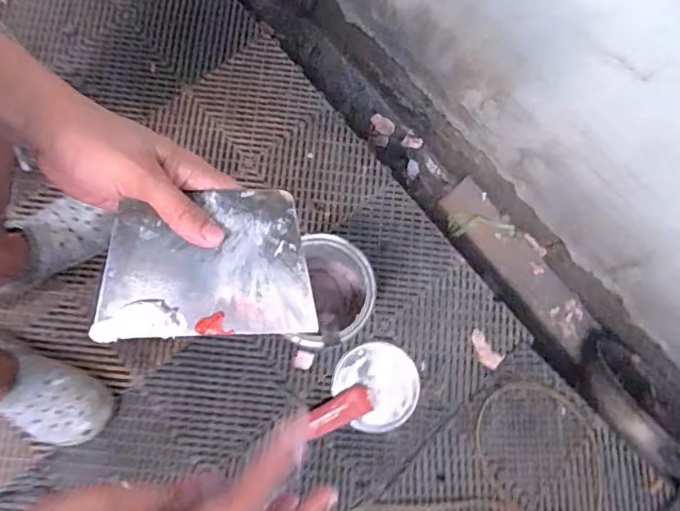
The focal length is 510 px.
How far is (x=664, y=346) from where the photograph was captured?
0.958 m

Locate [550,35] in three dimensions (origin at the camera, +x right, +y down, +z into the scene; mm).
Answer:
(273, -286, 659)

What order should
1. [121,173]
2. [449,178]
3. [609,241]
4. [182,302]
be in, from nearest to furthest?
[121,173], [182,302], [609,241], [449,178]

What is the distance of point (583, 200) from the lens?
0.848m

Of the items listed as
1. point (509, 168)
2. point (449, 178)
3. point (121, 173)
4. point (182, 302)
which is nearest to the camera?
point (121, 173)

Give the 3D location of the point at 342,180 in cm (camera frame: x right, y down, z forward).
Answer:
(0.5, -14.5, 98.9)

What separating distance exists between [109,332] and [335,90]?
1.066 meters

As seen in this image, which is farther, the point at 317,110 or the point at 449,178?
the point at 449,178

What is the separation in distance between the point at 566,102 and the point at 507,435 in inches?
22.28

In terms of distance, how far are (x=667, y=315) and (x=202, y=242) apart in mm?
886

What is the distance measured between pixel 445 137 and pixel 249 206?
2.801 feet

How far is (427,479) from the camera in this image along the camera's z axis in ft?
2.909

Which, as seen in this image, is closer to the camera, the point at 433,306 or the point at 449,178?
the point at 433,306

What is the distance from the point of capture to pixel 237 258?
13.73 inches

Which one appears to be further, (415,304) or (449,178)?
(449,178)

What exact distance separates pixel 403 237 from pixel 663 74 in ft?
1.633

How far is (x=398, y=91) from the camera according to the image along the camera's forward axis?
1.167 metres

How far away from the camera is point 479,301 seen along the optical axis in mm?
956

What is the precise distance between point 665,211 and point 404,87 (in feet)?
1.985

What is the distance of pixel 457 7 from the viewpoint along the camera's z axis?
0.770 meters

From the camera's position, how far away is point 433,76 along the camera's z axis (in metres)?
0.971

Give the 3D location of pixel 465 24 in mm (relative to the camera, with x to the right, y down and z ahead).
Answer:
(193, -356, 784)

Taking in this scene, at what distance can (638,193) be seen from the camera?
737mm
